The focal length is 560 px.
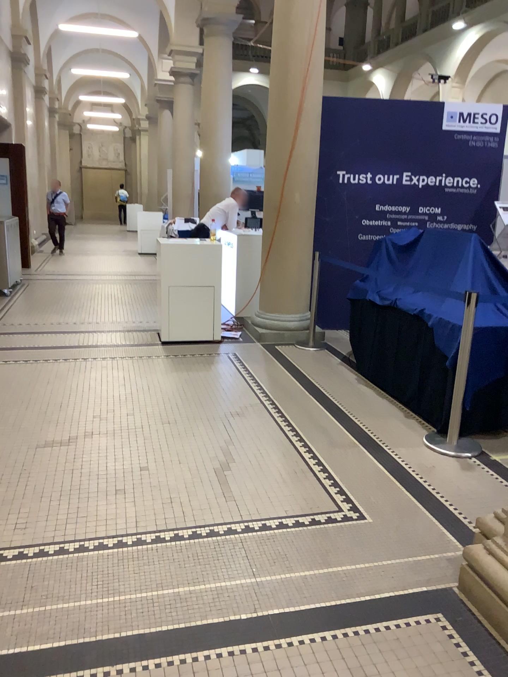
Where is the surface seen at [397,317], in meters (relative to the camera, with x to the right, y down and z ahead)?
(1.08, -0.10, 4.23)

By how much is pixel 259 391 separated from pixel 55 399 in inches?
57.0

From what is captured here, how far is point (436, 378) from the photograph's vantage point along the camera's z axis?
12.1 ft

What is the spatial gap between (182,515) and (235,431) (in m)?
0.98

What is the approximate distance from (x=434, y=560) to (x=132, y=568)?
1224 millimetres

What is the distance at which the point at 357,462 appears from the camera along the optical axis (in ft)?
10.3

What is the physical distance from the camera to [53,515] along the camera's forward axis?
255 cm

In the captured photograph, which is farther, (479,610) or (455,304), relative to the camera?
(455,304)

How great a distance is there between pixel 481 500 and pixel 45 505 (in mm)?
2110

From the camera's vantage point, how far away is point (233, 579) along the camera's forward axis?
7.11 ft

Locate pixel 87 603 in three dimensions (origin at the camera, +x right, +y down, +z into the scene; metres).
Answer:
(-0.59, 0.97, 2.02)

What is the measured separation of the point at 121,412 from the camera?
3719 mm

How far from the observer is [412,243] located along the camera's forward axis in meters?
4.46

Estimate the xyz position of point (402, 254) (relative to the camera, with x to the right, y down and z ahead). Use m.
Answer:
(1.21, -0.62, 4.55)

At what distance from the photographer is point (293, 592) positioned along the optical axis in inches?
82.8

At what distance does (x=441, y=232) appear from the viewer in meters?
4.24

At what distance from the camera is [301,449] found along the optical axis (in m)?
3.28

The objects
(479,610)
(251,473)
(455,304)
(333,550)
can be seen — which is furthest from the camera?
(455,304)

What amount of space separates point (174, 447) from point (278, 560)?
1152 millimetres

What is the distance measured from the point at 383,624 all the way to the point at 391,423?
1852mm

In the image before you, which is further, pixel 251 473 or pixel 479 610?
pixel 251 473

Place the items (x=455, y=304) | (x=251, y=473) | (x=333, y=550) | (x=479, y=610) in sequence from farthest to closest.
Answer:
(x=455, y=304)
(x=251, y=473)
(x=333, y=550)
(x=479, y=610)
